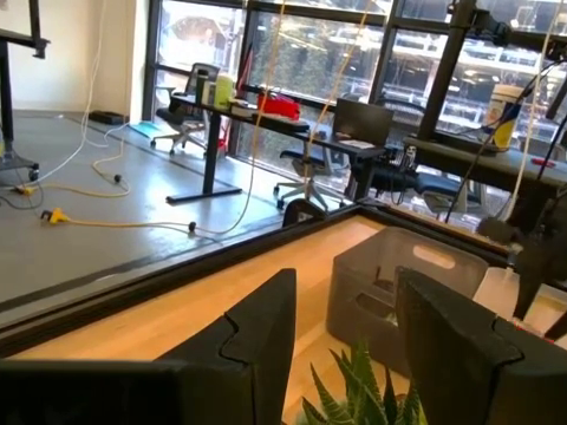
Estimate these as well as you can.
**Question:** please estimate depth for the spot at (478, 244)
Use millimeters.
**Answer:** The camera is 755 millimeters from the spot at (478, 244).

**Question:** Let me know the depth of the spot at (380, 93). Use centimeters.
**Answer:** 360.1 centimeters.

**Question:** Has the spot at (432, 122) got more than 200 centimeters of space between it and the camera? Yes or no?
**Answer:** No.

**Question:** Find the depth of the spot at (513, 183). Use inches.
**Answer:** 39.5 inches.

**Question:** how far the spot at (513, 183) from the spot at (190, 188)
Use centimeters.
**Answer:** 296.4 centimeters

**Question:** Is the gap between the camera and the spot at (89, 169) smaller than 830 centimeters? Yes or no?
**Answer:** Yes.

